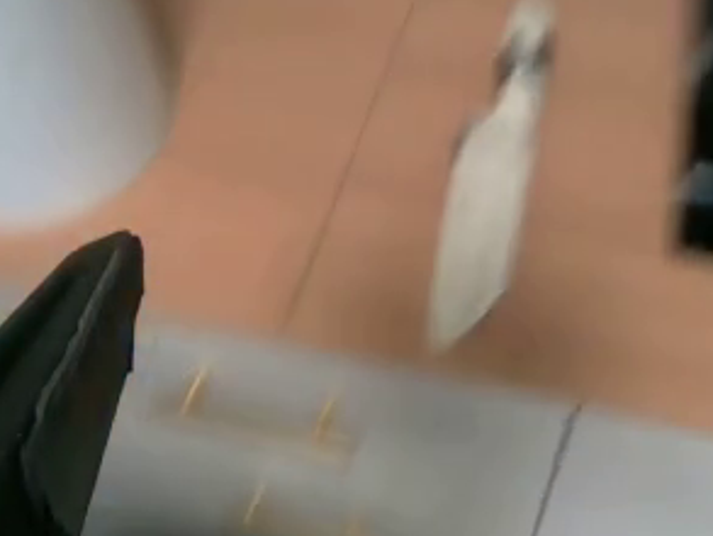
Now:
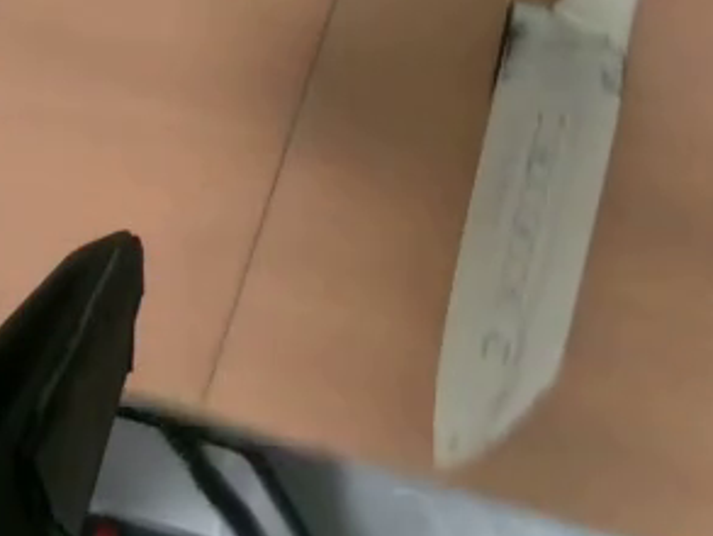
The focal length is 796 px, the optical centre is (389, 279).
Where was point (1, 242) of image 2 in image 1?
[159, 234]
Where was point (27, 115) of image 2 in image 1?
[181, 166]
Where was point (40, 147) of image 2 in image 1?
[188, 182]
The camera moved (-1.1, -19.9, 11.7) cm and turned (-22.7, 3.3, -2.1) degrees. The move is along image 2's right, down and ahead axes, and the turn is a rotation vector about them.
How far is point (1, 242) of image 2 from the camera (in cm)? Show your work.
Match in image 1: (159, 234)
Lens distortion: small
With the camera's turn undone = (159, 234) rotated by (22.7, -3.3, 2.1) degrees = (87, -124)
Parallax in y = -124 - 242 = -366 px
Pixels from centre = -124 - 279 = -403 px
Depth = (focal length * move down - pixels from centre * move ahead) / parallax = (796 * (-19.9) - (-403) * 11.7) / (-366) = (-15840.4 - (-4715.1)) / (-366) = -11125.3 / (-366) = 30.4 cm
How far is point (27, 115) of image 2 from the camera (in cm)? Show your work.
Match in image 1: (181, 166)
Lens distortion: small
With the camera's turn undone = (181, 166) rotated by (22.7, -3.3, 2.1) degrees = (105, -212)
Parallax in y = -212 - 115 = -327 px
Pixels from centre = -212 - 279 = -491 px
Depth = (focal length * move down - pixels from centre * move ahead) / parallax = (796 * (-19.9) - (-491) * 11.7) / (-327) = (-15840.4 - (-5744.7)) / (-327) = -10095.7 / (-327) = 30.9 cm
